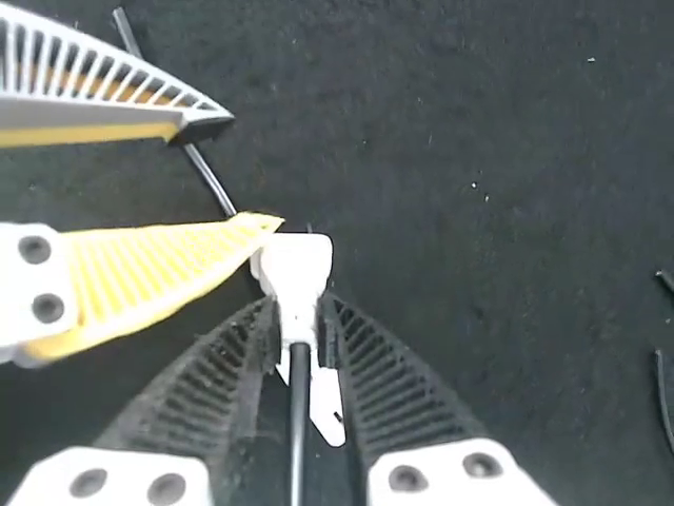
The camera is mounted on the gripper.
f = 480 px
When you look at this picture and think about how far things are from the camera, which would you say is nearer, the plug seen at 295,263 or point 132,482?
Point 132,482

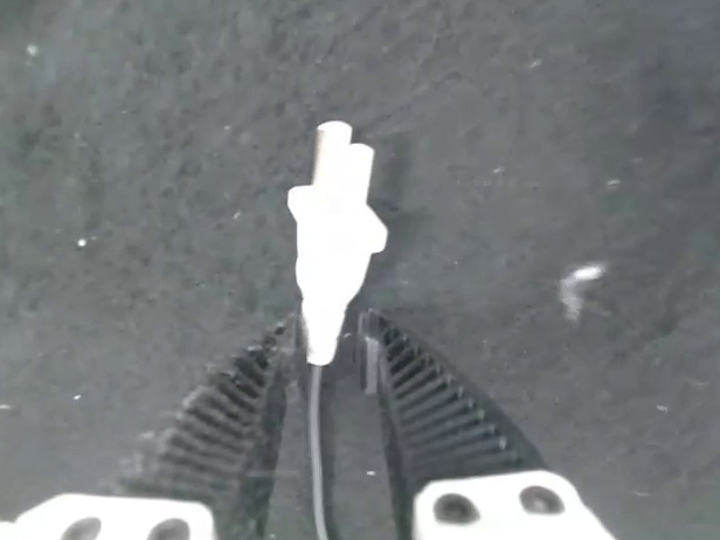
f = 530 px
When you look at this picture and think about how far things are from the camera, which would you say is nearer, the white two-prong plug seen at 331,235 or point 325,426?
The white two-prong plug seen at 331,235

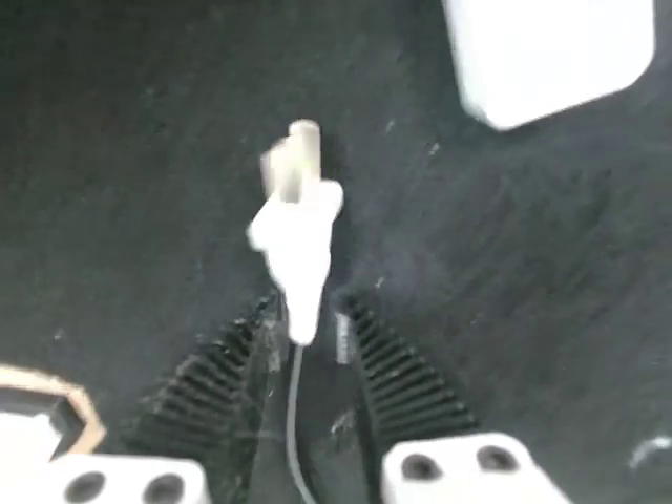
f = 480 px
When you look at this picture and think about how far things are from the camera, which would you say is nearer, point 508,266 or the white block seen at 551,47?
The white block seen at 551,47

